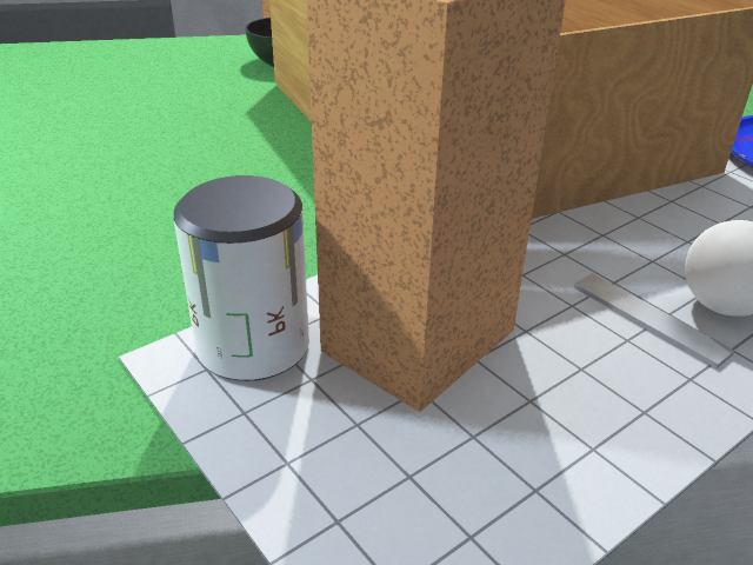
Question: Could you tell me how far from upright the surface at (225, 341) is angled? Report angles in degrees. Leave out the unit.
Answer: 0

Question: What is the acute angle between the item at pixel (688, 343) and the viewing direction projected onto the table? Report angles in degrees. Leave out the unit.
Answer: 40

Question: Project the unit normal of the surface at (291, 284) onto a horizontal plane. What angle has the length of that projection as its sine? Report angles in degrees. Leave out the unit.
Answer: 90

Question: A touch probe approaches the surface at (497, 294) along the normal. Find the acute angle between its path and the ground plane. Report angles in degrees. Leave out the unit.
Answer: 0

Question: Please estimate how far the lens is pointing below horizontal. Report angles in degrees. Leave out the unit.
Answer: 36

